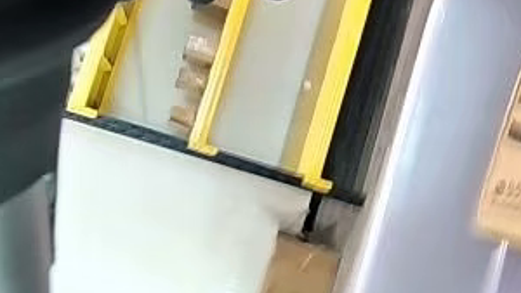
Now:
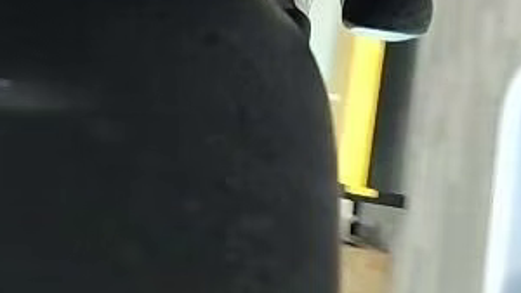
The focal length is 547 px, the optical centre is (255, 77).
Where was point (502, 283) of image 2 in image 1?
[380, 232]
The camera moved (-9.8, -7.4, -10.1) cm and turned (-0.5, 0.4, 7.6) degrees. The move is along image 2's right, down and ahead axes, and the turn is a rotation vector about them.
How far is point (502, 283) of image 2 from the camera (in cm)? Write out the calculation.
Same point in image 1: (380, 232)
Lens distortion: small
Without the rotation = (380, 232) rotated by (0.5, -0.4, -7.6) degrees = (395, 209)
Shift in x = 395 - 502 = -107 px
Pixels from centre = 395 - 255 = 140 px
Depth = (focal length * move right - pixels from centre * move ahead) / shift = (547 * (-9.8) - 140 * (-10.1)) / (-107) = (-5360.6 - (-1414)) / (-107) = -3946.6 / (-107) = 36.9 cm
